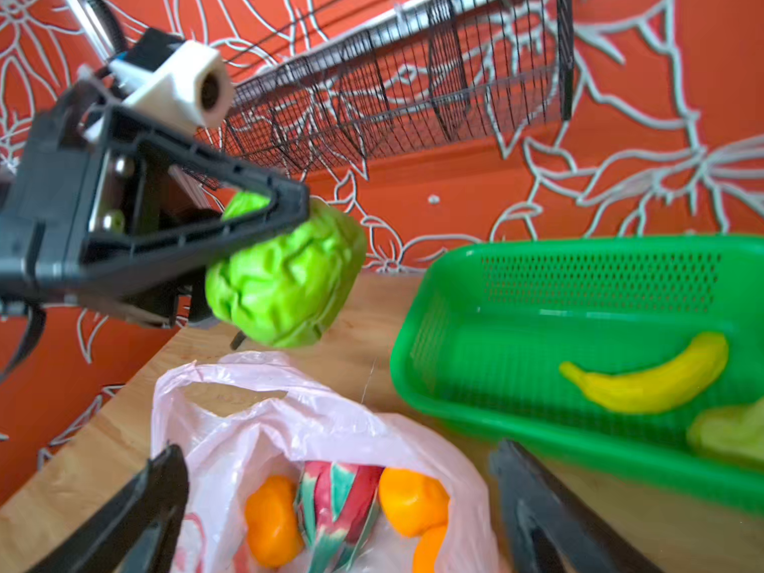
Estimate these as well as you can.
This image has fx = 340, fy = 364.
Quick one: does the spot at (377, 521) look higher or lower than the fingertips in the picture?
Lower
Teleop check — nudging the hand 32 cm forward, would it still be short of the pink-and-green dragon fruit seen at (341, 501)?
No
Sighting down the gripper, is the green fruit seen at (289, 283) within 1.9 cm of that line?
No
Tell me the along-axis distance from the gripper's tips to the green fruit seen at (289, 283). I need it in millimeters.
49 mm
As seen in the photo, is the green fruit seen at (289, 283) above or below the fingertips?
Above
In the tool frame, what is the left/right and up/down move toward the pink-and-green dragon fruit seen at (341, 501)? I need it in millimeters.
Right: 2 mm; down: 240 mm
